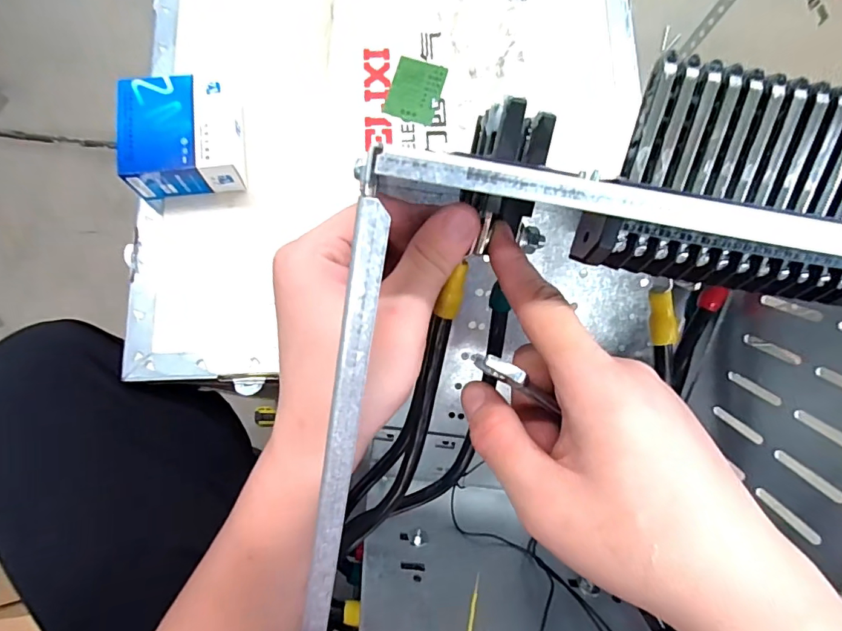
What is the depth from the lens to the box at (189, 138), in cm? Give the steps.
Opposite edges: (115, 141), (245, 141)
Real size across the line of sight ≈ 10.3 cm
Size in pixels = 245 - 115 = 130 px
Focal length ≈ 460 px
Distance from the camera = focal length * real size / size in pixels = 460 * 10.3 / 130 = 36.4 cm
